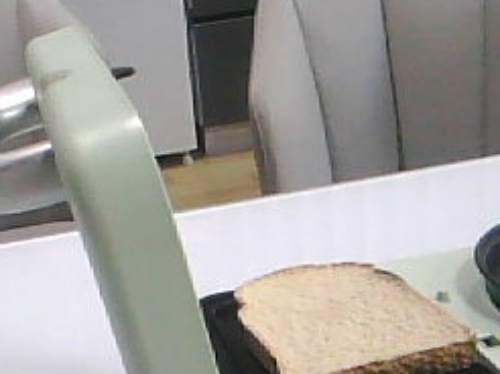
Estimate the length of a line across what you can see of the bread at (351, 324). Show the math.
True size: about 10.5 cm
Opposite edges: (254, 347), (438, 305)
Size in the image = sqrt((438 - 254)^2 + (347 - 305)^2) = 189 px
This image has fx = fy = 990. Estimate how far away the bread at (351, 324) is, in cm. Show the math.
Distance from the camera = focal length * true size / size in the image = 990 * 10.5 / 189 = 55.0 cm
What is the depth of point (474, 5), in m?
1.41
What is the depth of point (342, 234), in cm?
85.1
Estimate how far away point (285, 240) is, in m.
0.85
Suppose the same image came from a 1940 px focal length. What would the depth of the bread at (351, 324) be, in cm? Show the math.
Distance from the camera = focal length * true size / size in the image = 1940 * 10.5 / 189 = 107.8 cm
